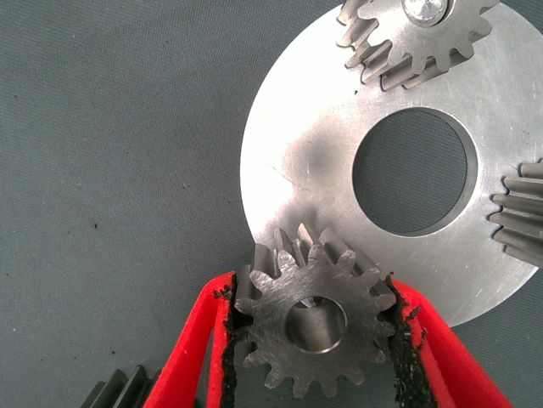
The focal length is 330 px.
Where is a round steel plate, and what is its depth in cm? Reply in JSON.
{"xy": [323, 161], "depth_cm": 12.8}
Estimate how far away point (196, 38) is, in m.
0.126
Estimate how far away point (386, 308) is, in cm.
8.1
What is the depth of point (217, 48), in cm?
12.7
